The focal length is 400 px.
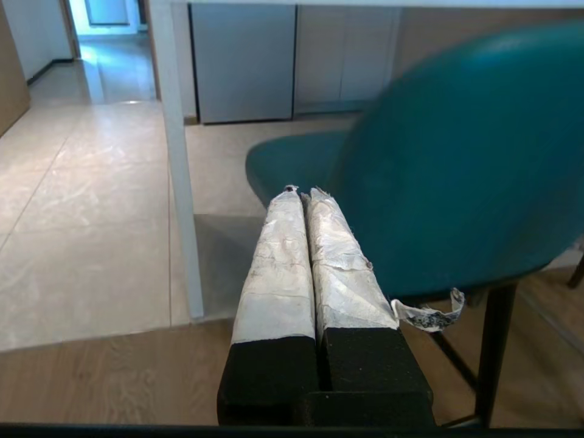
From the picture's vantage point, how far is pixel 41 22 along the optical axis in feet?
12.363

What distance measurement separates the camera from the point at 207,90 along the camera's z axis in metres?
2.495

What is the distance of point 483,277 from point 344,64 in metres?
2.516

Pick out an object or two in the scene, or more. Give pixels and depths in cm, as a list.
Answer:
- teal stool [473,152]: 33.6 cm

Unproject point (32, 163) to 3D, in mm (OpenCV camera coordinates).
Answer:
(-1401, -302, 2042)

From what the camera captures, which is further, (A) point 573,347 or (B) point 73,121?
(B) point 73,121

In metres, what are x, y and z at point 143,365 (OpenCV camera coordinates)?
(-0.391, 0.388, 1.013)

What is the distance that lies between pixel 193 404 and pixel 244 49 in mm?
2113

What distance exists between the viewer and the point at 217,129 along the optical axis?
8.285 ft

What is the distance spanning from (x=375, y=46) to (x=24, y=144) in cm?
233.5

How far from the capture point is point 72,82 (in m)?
3.332

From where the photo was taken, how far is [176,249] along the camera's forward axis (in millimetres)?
1450

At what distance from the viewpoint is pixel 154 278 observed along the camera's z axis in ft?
4.291

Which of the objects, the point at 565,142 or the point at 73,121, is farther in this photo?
the point at 73,121

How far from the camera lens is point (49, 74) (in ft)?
11.599

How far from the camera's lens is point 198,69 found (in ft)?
7.929

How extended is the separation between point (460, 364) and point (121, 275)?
3.452 feet
